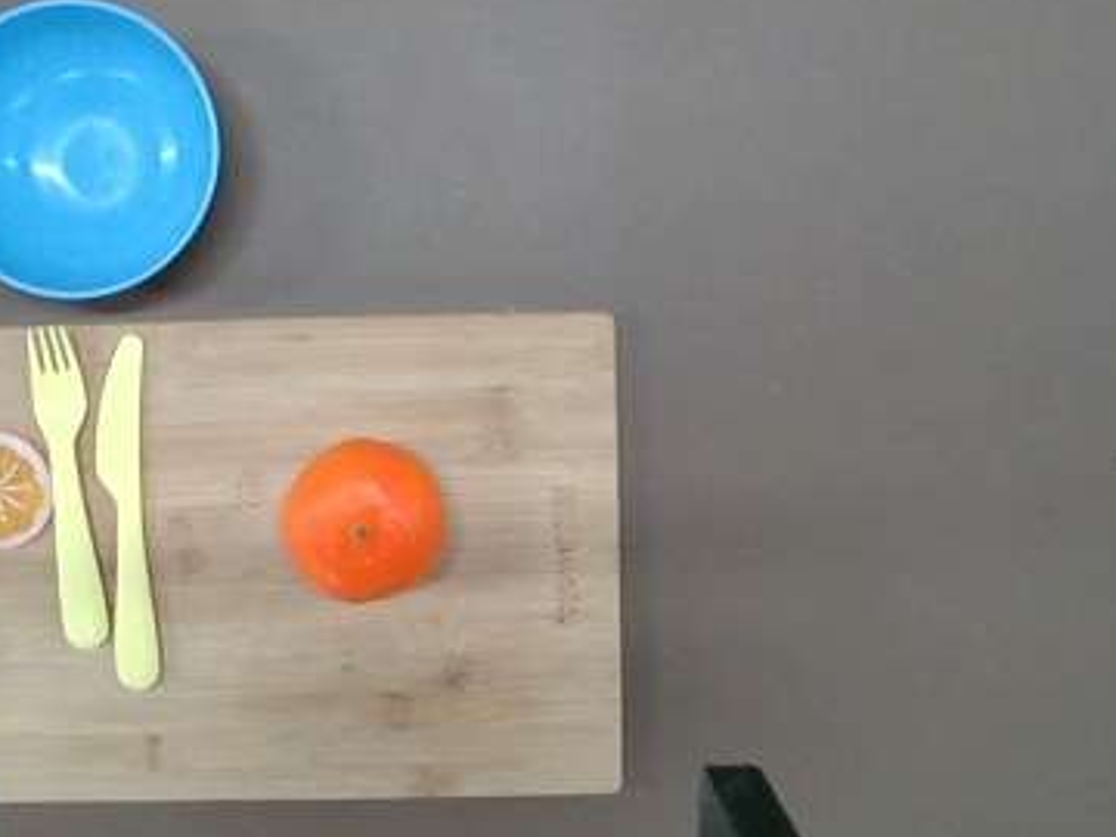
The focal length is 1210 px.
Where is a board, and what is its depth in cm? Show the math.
Position in the image: (447, 702)
Edges: (283, 321), (290, 798)
Apparent size = √((290 - 283)² + (798 - 321)²) = 477 px
True size ≈ 23.6 cm
Distance from the camera = focal length · true size / apparent size = 1210 · 23.6 / 477 = 59.9 cm
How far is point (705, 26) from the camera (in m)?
0.58
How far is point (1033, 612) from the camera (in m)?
0.59
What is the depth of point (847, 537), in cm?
59.3
